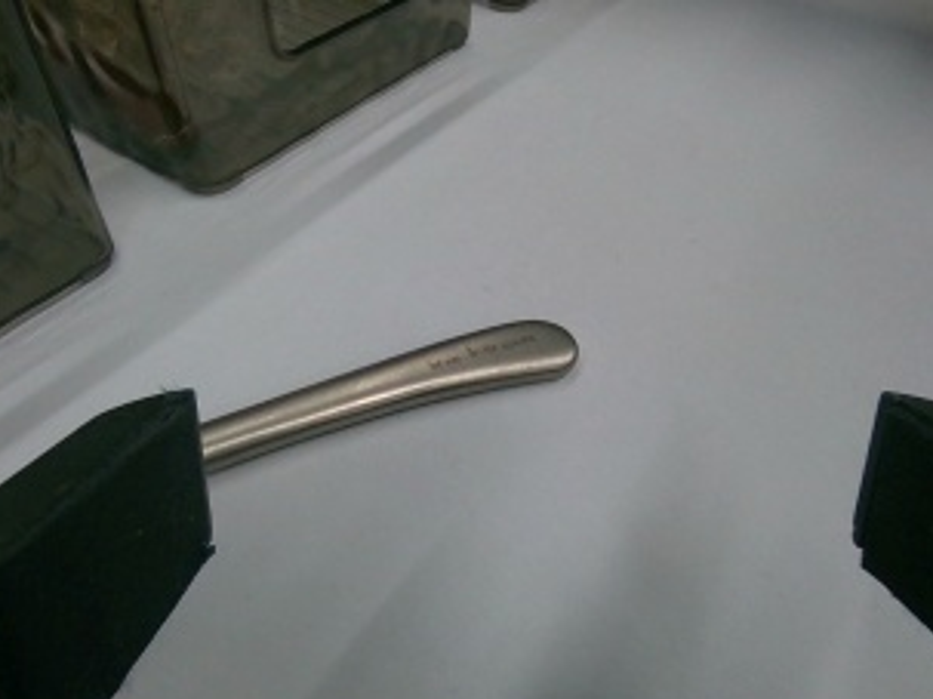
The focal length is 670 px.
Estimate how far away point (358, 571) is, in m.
0.14
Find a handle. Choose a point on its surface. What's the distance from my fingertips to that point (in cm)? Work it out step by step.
Where the fingertips would meet: at (528, 414), depth ~ 11.4 cm
Handle: at (417, 377), depth ~ 16.6 cm
Forward = object depth - fingertip depth = 16.6 - 11.4 = 5.2 cm
Right of the fingertips ~ -2.3 cm
Down from the fingertips ~ -0.6 cm
Distance = sqrt(forward**2 + right**2 + down**2) = sqrt(5.2**2 + (-2.3)**2 + (-0.6)**2) = 5.7 cm
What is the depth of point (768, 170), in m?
0.25
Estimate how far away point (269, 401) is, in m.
0.16
